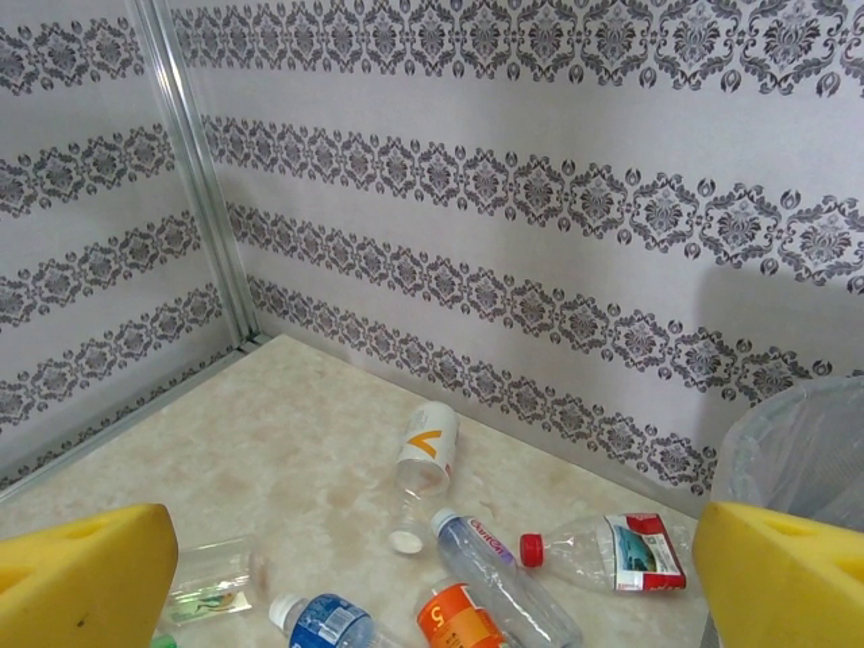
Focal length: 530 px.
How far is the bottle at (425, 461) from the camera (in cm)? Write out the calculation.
Physical span ≈ 18.7 cm
Endpoints: (405, 554), (438, 402)
Span in pixels = sqrt((438 - 405)^2 + (554 - 402)^2) = 156 px
Depth = focal length * physical span / span in pixels = 530 * 18.7 / 156 = 63.5 cm
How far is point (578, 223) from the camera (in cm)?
51.0
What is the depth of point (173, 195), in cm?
82.3
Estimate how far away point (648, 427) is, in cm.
57.1
